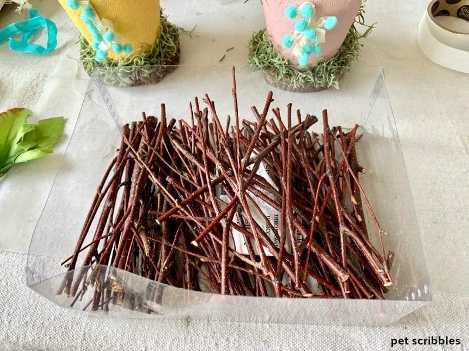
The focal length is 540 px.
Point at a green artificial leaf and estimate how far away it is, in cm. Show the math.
Position in the image: (32, 155)
Opposite edges: (14, 159), (51, 150)
Size in pixels = sqrt((51 - 14)^2 + (159 - 150)^2) = 38 px
True size: about 2.8 cm
Distance = focal length * true size / size in pixels = 540 * 2.8 / 38 = 39.8 cm
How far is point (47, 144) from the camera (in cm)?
40.9
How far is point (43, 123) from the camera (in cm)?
41.7
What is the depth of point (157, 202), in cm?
34.2
